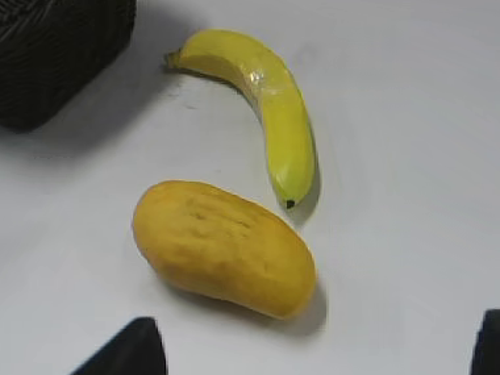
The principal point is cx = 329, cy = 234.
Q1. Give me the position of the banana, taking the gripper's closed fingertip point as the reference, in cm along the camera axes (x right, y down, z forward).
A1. (-7.4, -15.5, 34.6)

